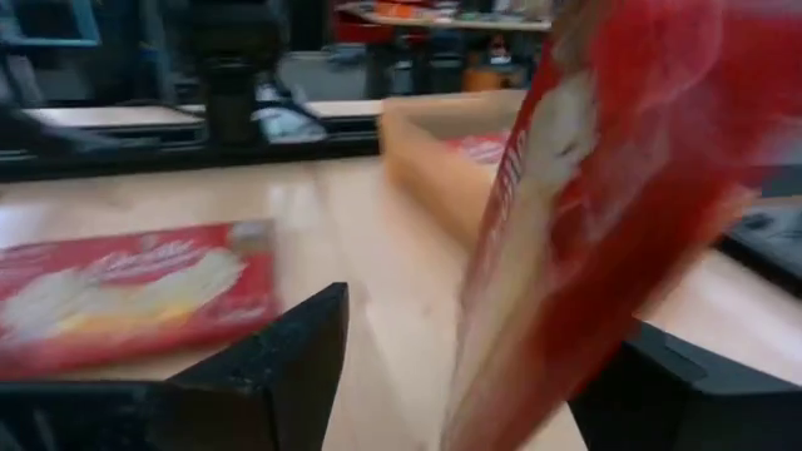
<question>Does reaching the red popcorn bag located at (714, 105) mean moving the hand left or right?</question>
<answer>right</answer>
